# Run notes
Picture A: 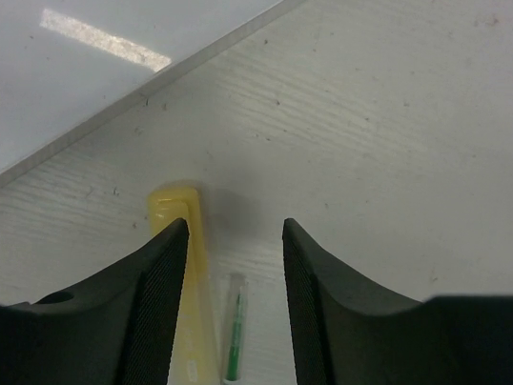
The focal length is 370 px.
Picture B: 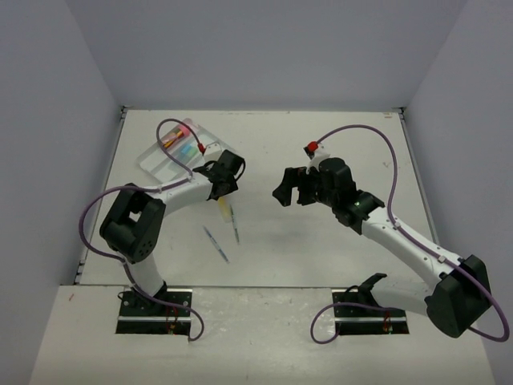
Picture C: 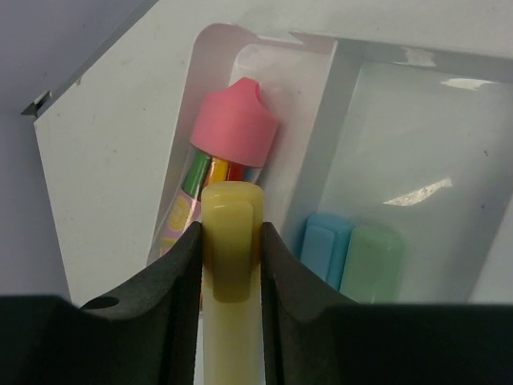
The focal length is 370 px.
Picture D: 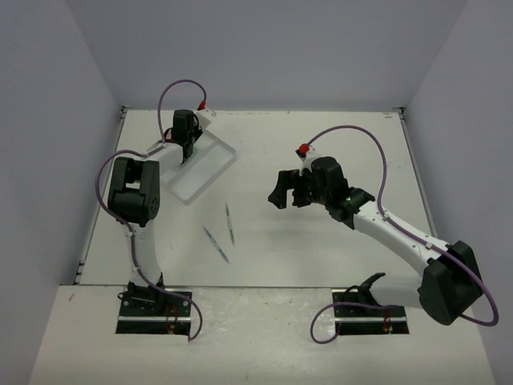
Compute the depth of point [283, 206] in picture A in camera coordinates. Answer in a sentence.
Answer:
It's roughly 0.183 m from the lens.
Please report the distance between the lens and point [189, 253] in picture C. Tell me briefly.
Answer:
About 0.109 m.
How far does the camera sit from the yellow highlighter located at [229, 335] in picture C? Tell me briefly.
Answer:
0.148 m or so.
